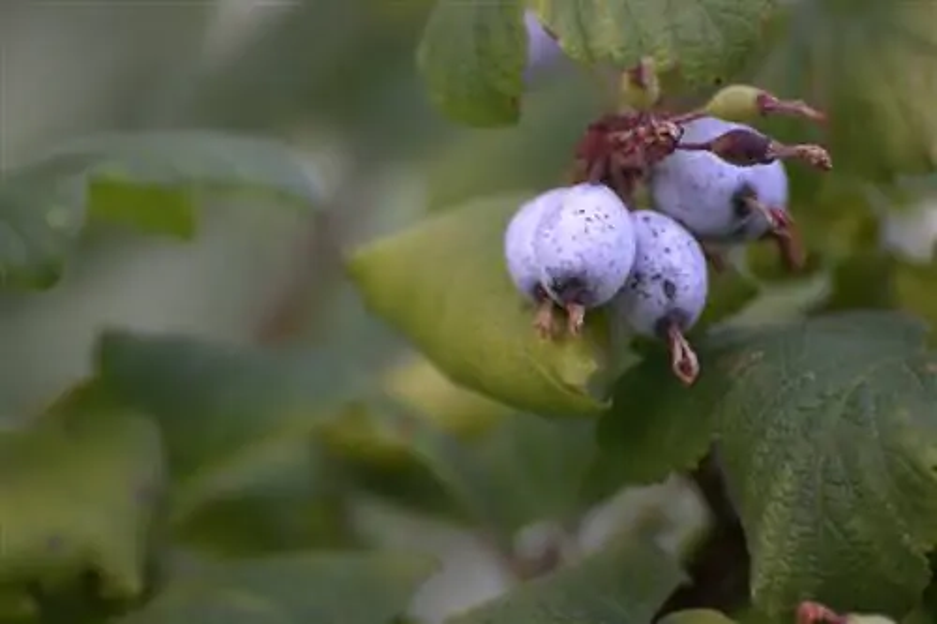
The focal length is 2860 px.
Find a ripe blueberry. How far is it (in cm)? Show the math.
Location: (666, 287)
Edges: (656, 212), (684, 383)
Size in pixels = √((684 - 656)² + (383 - 212)²) = 173 px
True size ≈ 1.4 cm
Depth = focal length · true size / size in pixels = 2860 · 1.4 / 173 = 23.1 cm
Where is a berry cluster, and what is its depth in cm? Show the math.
Location: (666, 237)
Edges: (527, 297), (819, 117)
Size in pixels = √((819 - 527)² + (297 - 117)²) = 343 px
True size ≈ 2.7 cm
Depth = focal length · true size / size in pixels = 2860 · 2.7 / 343 = 22.5 cm
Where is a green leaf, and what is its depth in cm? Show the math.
Location: (480, 313)
Edges: (385, 238), (600, 409)
Size in pixels = √((600 - 385)² + (409 - 238)²) = 275 px
True size ≈ 2.4 cm
Depth = focal length · true size / size in pixels = 2860 · 2.4 / 275 = 25.0 cm
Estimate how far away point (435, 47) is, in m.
0.245
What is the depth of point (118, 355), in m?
0.283
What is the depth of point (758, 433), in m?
0.234
